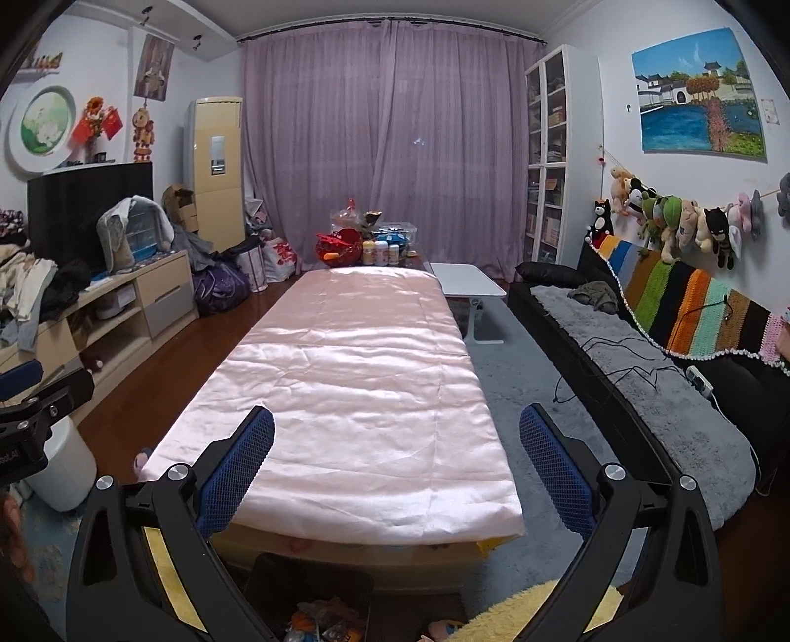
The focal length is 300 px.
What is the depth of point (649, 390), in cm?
74.0
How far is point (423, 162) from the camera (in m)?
2.272
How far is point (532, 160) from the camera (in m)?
2.134
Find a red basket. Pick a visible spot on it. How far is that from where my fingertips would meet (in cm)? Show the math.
Where the fingertips would meet: at (396, 409), depth ≈ 12.9 cm
Red basket: at (344, 241), depth ≈ 137.8 cm
Ahead = object depth - fingertip depth = 137.8 - 12.9 = 124.9 cm
Right of the fingertips ≈ -23.3 cm
Down from the fingertips ≈ -42.7 cm
Distance = √(ahead² + right² + down²) = √(124.9² + (-23.3)² + (-42.7)²) = 134.0 cm
